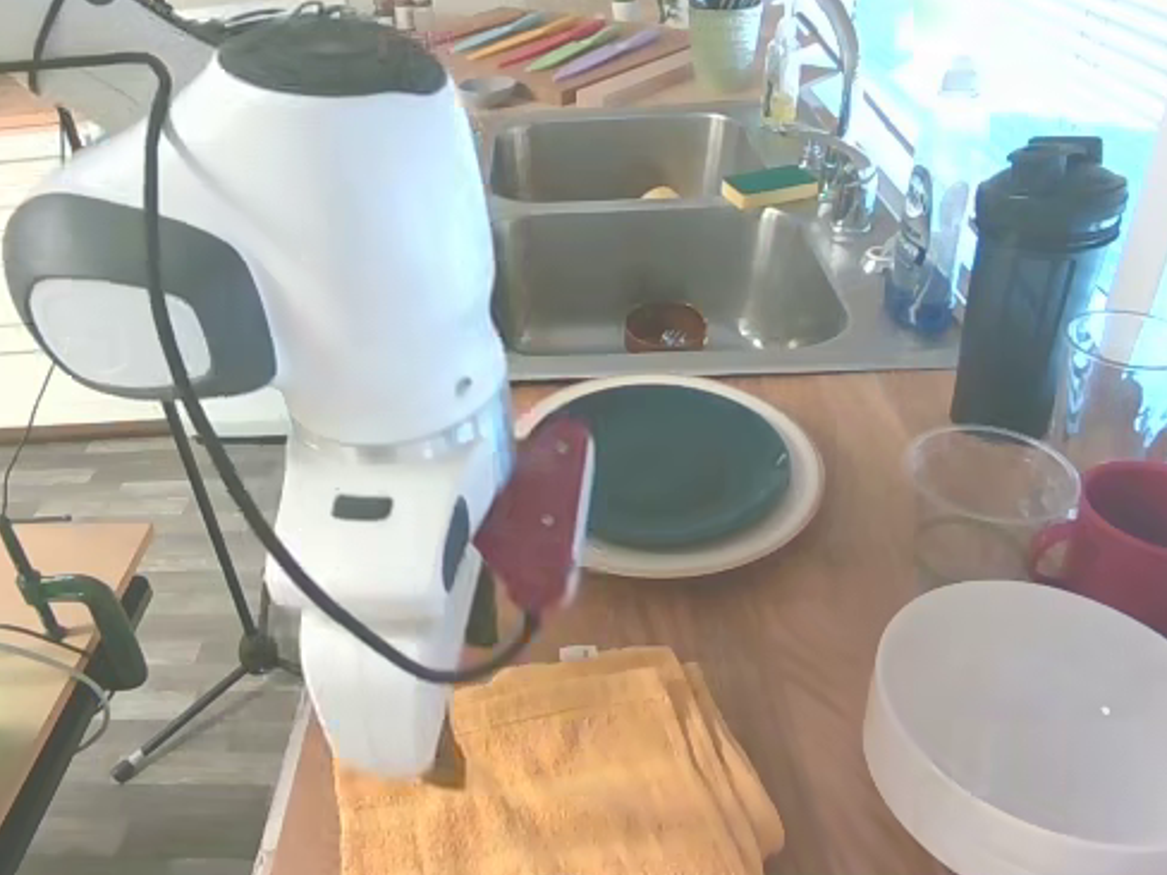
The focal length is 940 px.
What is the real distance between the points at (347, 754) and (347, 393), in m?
0.142
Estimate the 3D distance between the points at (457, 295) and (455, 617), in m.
0.160
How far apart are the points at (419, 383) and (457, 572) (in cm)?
11.6
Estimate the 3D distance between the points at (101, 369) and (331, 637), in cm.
12.6
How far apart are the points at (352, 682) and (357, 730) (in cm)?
2.5
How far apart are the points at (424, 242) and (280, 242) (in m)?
0.046
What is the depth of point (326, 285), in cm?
30.2
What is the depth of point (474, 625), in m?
0.519
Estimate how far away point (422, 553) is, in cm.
32.3
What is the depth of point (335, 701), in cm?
34.4
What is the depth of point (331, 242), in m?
0.294
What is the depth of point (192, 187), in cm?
30.2
